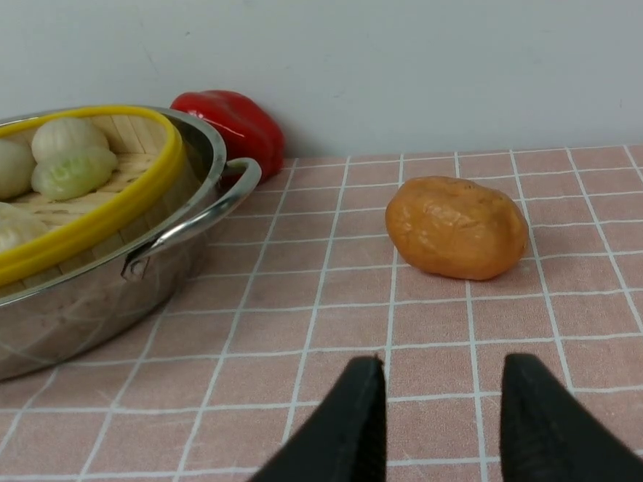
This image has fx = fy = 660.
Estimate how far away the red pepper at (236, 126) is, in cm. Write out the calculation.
Real span ≈ 8.8 cm
Opposite edges: (197, 91), (282, 166)
Span in the image = √((282 − 197)² + (166 − 91)²) = 113 px
Distance from the camera = focal length × real span / span in the image = 660 × 8.8 / 113 = 51.4 cm
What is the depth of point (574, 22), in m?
0.512
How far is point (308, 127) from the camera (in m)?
0.578
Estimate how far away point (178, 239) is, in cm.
36.1
